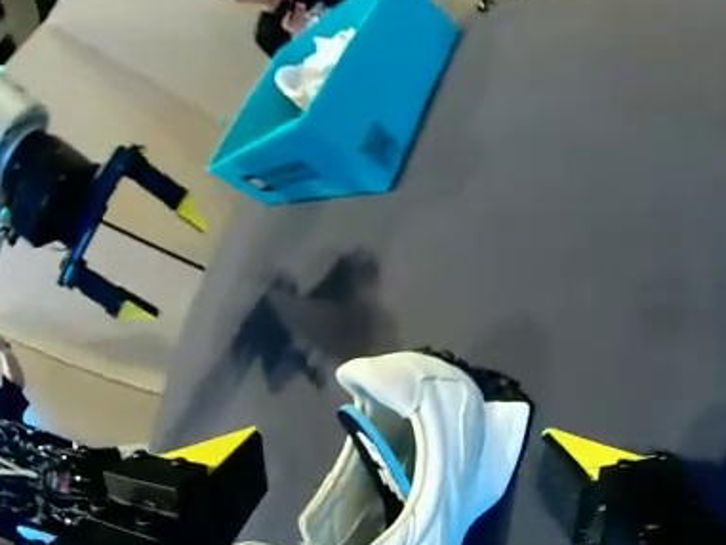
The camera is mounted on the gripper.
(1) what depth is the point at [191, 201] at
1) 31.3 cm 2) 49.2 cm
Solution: 1
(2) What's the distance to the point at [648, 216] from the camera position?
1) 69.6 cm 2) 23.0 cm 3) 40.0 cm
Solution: 2
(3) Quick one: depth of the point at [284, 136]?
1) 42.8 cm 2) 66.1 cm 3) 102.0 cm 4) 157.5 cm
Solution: 1
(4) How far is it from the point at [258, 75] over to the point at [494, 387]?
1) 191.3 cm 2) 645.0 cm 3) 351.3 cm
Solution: 1
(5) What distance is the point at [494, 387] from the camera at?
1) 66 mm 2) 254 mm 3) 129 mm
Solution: 2
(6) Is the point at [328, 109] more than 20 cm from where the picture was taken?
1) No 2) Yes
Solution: 2
